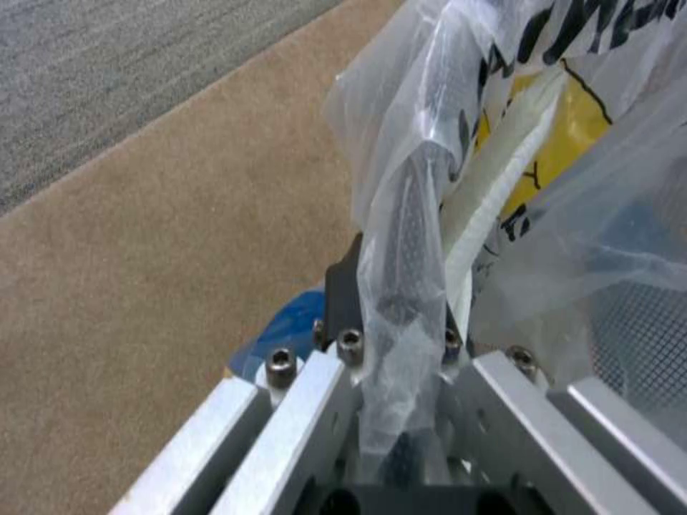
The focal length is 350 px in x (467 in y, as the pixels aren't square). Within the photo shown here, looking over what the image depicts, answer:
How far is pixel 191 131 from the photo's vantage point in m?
0.550

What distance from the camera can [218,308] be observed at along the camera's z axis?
466 millimetres

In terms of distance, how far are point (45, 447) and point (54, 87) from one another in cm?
39.1

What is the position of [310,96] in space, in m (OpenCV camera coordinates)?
(-0.061, -0.225, 0.645)

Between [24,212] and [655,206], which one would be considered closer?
[655,206]

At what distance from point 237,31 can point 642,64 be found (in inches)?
26.04

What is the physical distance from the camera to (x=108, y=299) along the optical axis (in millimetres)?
434

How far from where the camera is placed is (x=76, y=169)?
1.579ft

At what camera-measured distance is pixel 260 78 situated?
626 millimetres

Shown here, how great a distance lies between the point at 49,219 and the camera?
44.8 cm

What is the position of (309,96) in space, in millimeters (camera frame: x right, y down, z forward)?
(-62, -224, 643)

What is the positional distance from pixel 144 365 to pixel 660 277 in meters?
0.478

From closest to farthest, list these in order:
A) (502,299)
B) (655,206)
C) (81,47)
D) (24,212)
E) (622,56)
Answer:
(622,56) → (655,206) → (502,299) → (24,212) → (81,47)

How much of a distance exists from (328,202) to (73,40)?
0.450 meters

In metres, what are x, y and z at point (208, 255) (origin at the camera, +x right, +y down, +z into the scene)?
(-0.188, -0.004, 0.488)

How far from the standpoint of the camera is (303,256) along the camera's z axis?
526 mm

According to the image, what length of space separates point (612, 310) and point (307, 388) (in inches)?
7.86

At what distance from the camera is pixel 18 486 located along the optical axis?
1.155ft

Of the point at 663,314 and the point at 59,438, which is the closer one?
the point at 663,314

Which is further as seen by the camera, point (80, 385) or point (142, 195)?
point (142, 195)

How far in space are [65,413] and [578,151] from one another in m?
0.499

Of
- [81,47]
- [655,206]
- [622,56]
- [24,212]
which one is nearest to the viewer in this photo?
[622,56]

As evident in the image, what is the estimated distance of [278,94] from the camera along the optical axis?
624 mm
